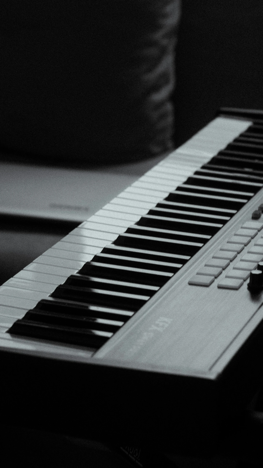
Input: Give me the width of the black key @ (60, 333), please.
[a] 0.061 m
[b] 0.131 m
[c] 0.028 m
[d] 0.013 m
Output: [d] 0.013 m
Input: Check the length of the black key @ (60, 333).
[a] 0.085 m
[b] 0.203 m
[c] 0.131 m
[d] 0.314 m
Output: [a] 0.085 m
